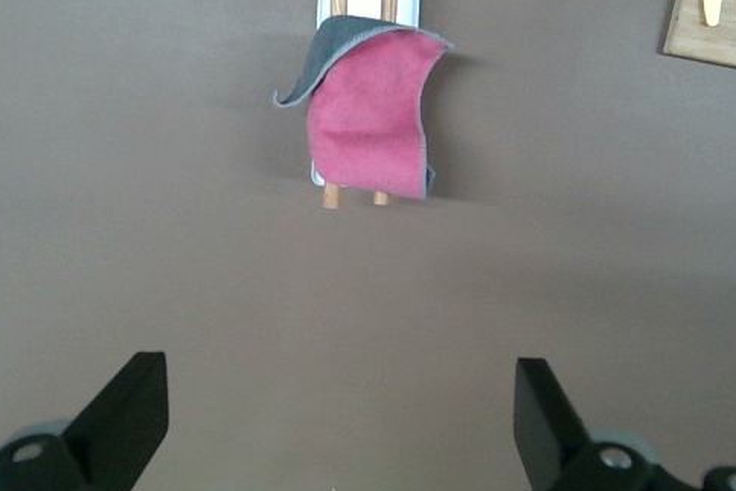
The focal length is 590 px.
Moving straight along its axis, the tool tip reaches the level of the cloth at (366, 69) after 35.7 cm.
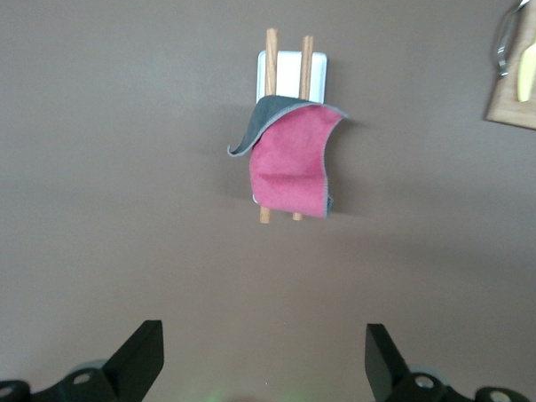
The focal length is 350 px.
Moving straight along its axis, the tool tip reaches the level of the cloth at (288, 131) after 29.2 cm.
